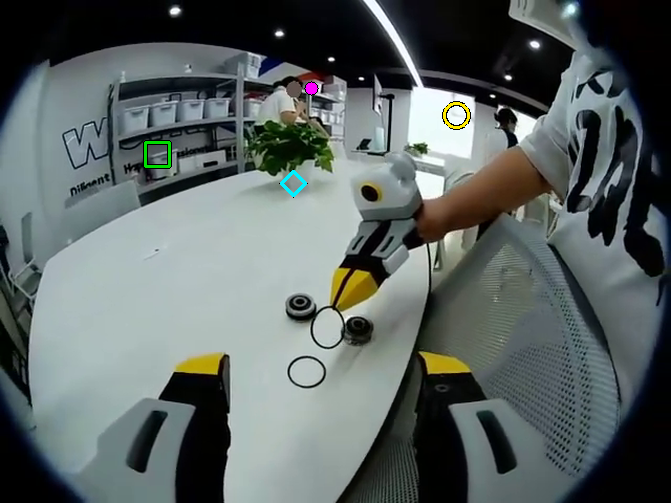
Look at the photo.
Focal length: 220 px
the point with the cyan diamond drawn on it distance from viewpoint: 0.91 m
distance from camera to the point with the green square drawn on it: 1.54 m
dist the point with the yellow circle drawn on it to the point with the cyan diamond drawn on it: 5.18 m
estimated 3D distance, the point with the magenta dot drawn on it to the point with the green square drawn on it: 2.68 m
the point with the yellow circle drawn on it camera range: 3.82 m
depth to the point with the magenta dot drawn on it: 2.96 m
